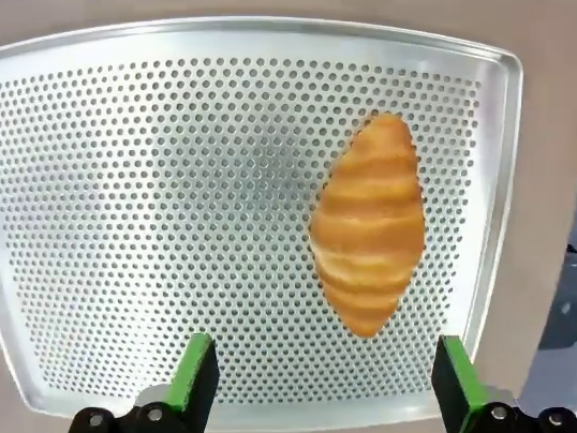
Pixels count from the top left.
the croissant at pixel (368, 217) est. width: 6.6 centimetres
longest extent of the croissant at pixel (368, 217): 11.9 centimetres
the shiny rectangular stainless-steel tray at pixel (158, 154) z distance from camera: 22.6 centimetres
